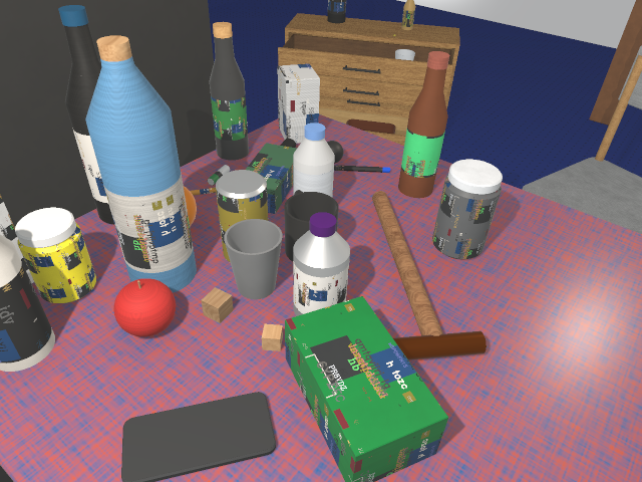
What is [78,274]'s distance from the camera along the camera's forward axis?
24.79 inches

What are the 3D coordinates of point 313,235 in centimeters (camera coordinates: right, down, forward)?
(-0.8, -0.6, 57.1)

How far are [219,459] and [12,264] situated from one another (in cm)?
28.2

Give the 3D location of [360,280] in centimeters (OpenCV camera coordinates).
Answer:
(5.4, 5.4, 69.8)

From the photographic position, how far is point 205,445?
49.6 cm

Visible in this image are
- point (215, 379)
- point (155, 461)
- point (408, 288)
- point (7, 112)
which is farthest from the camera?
point (7, 112)

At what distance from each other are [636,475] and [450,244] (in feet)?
1.121

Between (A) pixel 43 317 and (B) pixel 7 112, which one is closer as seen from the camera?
(A) pixel 43 317

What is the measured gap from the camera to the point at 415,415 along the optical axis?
464 mm

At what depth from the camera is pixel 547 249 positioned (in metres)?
0.764

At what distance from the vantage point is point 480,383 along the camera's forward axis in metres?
0.574

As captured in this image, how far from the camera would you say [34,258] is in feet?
1.942

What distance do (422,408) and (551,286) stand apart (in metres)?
0.335

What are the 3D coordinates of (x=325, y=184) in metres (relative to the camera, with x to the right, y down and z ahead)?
(0.007, -0.085, 0.757)

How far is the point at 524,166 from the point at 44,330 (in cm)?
253.6

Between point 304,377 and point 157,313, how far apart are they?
185 mm

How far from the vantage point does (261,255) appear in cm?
60.5

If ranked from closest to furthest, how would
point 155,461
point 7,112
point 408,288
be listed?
point 155,461, point 408,288, point 7,112

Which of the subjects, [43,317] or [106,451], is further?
[43,317]

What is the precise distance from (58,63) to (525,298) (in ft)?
2.991

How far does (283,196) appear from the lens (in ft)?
2.737

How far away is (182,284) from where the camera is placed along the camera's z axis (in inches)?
26.38
